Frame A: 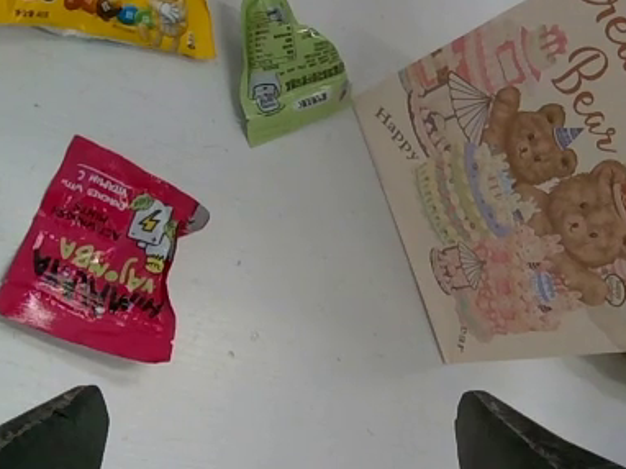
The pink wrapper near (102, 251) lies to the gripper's left.
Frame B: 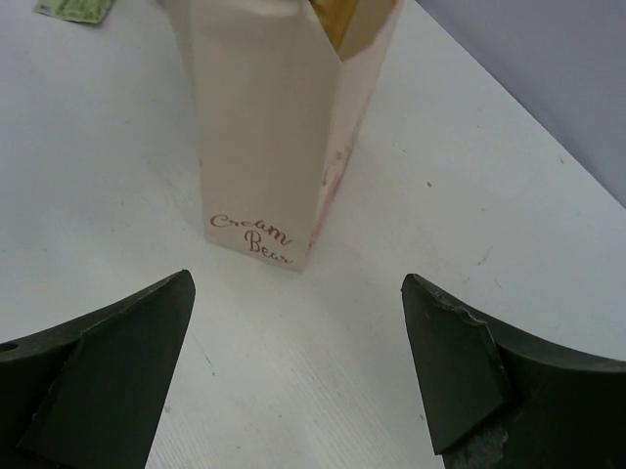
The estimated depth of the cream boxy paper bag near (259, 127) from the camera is 24.3 centimetres.
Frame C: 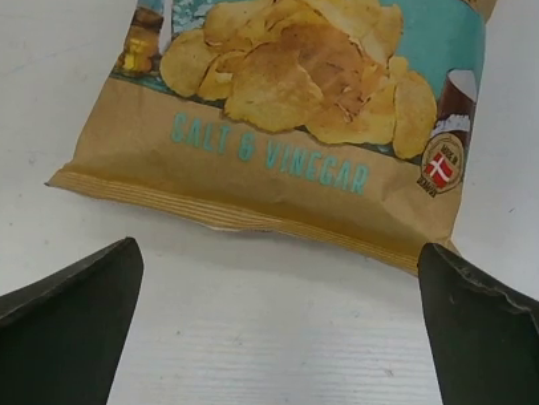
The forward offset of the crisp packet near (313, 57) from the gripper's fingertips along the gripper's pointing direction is 11.3 centimetres.
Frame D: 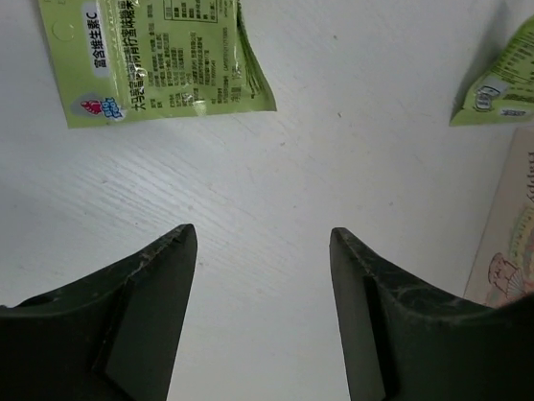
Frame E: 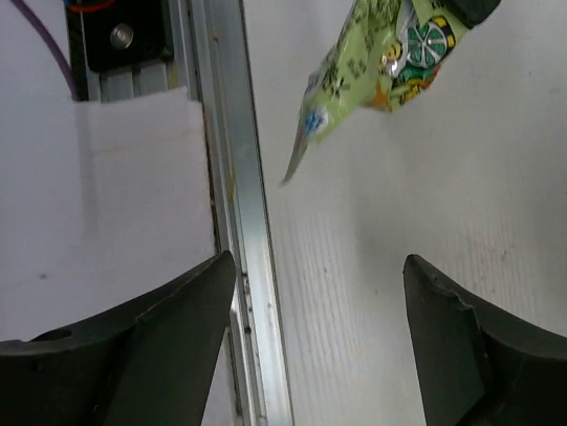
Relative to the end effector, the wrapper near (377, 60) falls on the right.
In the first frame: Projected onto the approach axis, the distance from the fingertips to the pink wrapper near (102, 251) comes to 16.3 centimetres.
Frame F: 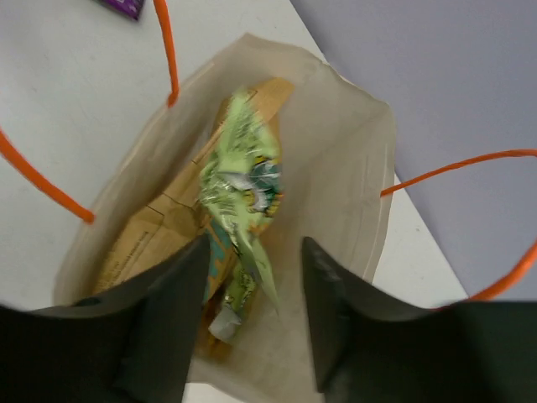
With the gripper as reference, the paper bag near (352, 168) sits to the right.
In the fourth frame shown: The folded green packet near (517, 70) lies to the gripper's right.
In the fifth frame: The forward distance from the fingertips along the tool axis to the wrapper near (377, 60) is 3.9 centimetres.
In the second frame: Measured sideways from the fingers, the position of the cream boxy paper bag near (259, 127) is 2.9 centimetres to the left.
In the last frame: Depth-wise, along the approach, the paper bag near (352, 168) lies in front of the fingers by 10.9 centimetres.
